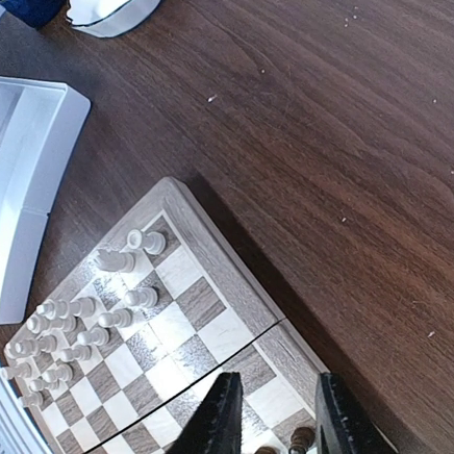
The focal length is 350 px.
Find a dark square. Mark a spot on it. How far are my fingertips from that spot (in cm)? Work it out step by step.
Where the fingertips would meet: pixel (278, 390), depth ≈ 9.2 cm
Dark square: pixel (199, 302), depth ≈ 24.5 cm
Forward = object depth − fingertip depth = 24.5 − 9.2 = 15.3 cm
Right of the fingertips ≈ -5.5 cm
Down from the fingertips ≈ 1.8 cm
Total distance = √(forward² + right² + down²) = √(15.3² + (-5.5)² + 1.8²) = 16.4 cm
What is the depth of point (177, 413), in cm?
23.0
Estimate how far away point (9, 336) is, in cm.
32.0
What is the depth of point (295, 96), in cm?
28.8
